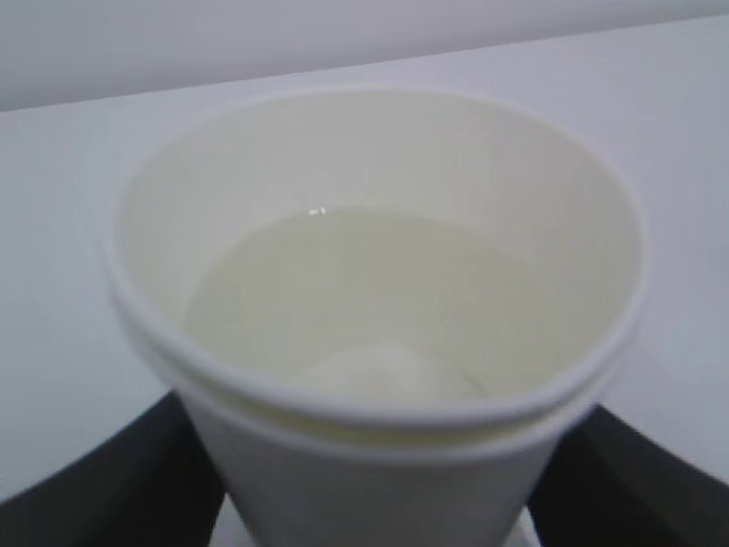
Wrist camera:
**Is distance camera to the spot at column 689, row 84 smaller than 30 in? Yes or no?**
Yes

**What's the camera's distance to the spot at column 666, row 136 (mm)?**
256 mm

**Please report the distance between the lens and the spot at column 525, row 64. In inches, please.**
13.3 in

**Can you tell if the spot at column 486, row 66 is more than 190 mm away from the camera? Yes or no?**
Yes

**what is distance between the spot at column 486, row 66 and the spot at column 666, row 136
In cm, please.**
11.9 cm

